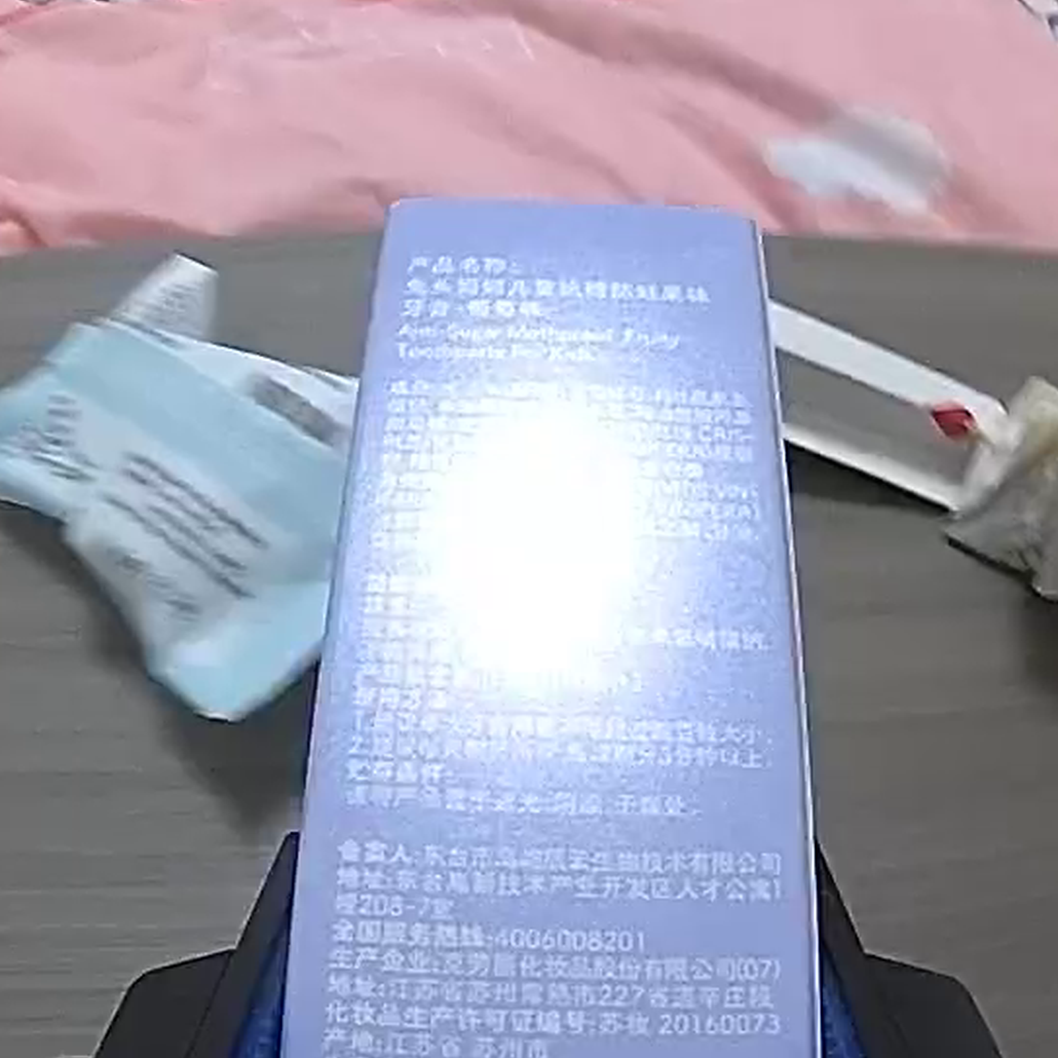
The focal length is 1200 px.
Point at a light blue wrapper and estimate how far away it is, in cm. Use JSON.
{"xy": [152, 480], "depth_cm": 20.0}
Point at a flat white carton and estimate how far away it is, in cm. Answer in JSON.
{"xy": [864, 412], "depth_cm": 24.7}
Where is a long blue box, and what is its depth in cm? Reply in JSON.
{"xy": [552, 831], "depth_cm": 9.8}
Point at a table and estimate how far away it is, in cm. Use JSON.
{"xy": [932, 831], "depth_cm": 20.7}
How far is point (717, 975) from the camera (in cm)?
9.3
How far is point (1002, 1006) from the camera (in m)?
0.19
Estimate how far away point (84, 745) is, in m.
0.20
